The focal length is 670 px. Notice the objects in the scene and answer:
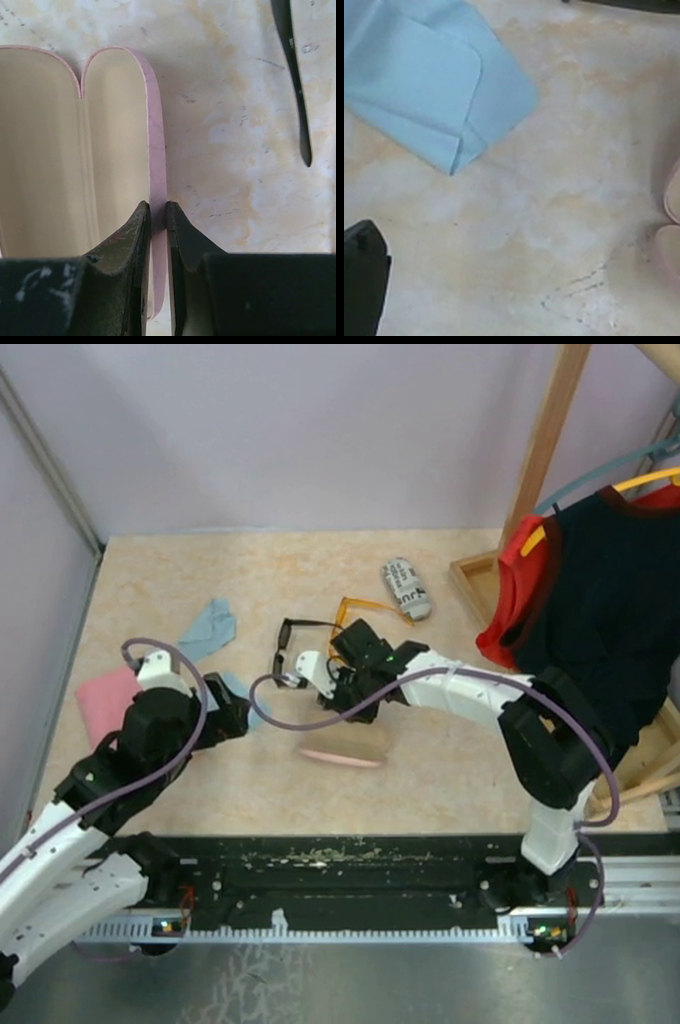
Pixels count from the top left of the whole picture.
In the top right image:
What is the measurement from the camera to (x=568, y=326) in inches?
13.03

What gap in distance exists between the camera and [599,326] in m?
0.335

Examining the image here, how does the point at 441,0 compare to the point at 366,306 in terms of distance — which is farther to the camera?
the point at 441,0

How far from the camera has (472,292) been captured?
32.2 cm

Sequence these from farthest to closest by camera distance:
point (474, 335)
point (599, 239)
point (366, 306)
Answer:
point (599, 239), point (474, 335), point (366, 306)

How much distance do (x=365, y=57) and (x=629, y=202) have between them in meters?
0.151

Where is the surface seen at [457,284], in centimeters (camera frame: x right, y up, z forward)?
(-2.5, -5.5, 32.0)

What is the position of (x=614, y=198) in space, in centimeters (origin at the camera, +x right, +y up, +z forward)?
(5.4, -1.6, 34.7)

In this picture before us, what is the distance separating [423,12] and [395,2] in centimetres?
1.4

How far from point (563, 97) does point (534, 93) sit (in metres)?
0.016

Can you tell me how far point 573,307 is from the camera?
333 mm

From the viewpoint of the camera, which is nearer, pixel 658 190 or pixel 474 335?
pixel 474 335

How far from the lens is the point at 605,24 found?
1.180ft

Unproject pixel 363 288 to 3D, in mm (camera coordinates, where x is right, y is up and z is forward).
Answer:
(-29, -24, 137)

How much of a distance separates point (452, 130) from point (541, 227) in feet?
0.213

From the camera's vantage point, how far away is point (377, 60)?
31.6 cm

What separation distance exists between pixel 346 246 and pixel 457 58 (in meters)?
0.212

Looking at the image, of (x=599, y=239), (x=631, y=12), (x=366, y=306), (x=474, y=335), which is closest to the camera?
(x=366, y=306)

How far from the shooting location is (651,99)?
1.182ft

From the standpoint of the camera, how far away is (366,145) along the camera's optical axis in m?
0.319

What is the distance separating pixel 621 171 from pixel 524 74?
7.2cm

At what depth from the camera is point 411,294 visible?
31.4cm

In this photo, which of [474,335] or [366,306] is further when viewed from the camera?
[474,335]
